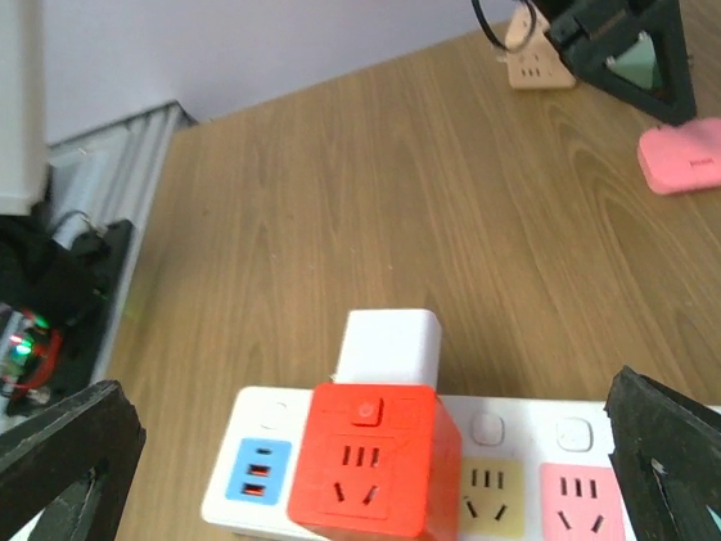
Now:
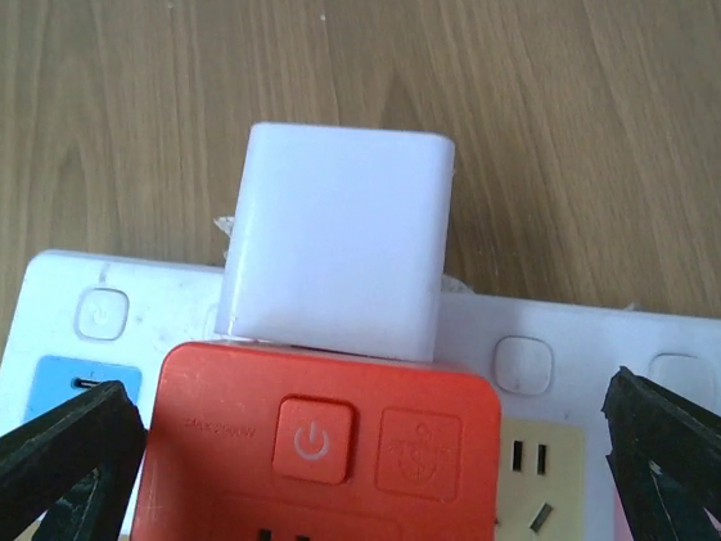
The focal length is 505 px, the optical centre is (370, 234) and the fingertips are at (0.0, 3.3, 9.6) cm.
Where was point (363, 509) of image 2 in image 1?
[383, 435]
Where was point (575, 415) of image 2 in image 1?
[516, 454]
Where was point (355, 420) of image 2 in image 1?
[381, 403]
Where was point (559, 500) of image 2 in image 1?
[510, 502]
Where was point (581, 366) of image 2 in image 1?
[519, 427]
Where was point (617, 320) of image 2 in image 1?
[537, 403]
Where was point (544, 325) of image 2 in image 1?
[497, 408]
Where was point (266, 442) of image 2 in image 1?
[348, 414]
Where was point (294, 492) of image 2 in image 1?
[358, 430]
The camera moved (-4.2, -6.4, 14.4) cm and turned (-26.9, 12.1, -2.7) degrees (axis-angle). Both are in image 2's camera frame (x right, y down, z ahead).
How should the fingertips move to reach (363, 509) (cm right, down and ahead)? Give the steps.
Same point in image 1: (383, 435)
Lens distortion: small
With the camera's turn undone = (383, 435) rotated by (26.9, -12.1, 2.7) degrees = (273, 186)
Parallax in y = 186 - 509 = -323 px
Pixels from centre = 186 - 234 = -48 px
Depth = (focal length * move down - pixels from centre * move ahead) / parallax = (505 * (-6.4) - (-48) * 14.4) / (-323) = (-3232 - (-691.2)) / (-323) = -2540.8 / (-323) = 7.9 cm
Right of the camera = (x - centre x) * depth / focal length = (363 - 370) * 7.9 / 505 = -0.1 cm
Down from the camera = (y - centre y) * depth / focal length = (509 - 234) * 7.9 / 505 = 4.3 cm
From the fingertips = (right, down, depth) - fingertips = (-0.1, 4.3, 7.9) - (0.0, 3.3, 9.6) = (-0.1, 1.0, -1.7) cm
Between the fingers? yes
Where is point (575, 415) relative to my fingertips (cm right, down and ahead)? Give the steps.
Same point in image 1: (516, 454)
Lens distortion: small
With the camera's turn undone = (516, 454) rotated by (26.9, -12.1, 2.7) degrees = (393, 204)
Parallax in y = 204 - 415 = -211 px
Pixels from centre = 204 - 234 = -30 px
Depth = (focal length * move down - pixels from centre * move ahead) / parallax = (505 * (-6.4) - (-30) * 14.4) / (-211) = (-3232 - (-432)) / (-211) = -2800 / (-211) = 13.3 cm
Right of the camera = (x - centre x) * depth / focal length = (575 - 370) * 13.3 / 505 = 5.4 cm
Down from the camera = (y - centre y) * depth / focal length = (415 - 234) * 13.3 / 505 = 4.8 cm
From the fingertips = (right, down, depth) - fingertips = (5.4, 4.8, 13.3) - (0.0, 3.3, 9.6) = (5.4, 1.5, 3.7) cm
Between the fingers? no
